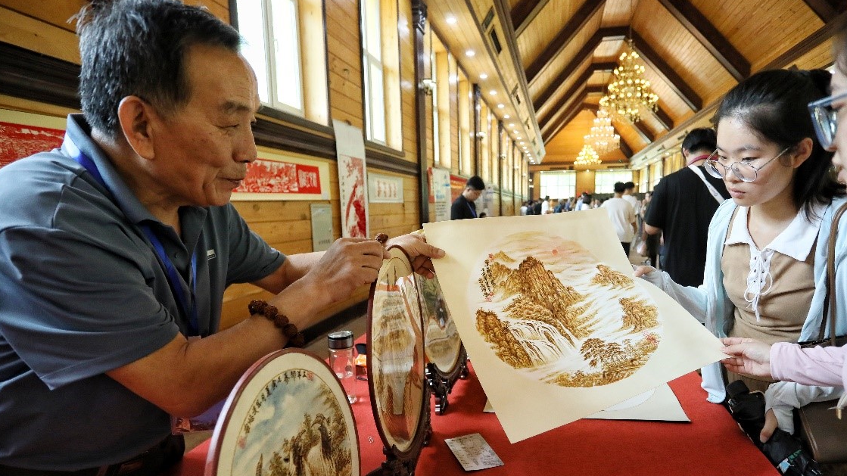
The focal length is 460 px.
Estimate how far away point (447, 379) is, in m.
1.141
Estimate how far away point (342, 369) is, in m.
1.294
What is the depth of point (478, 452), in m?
0.978
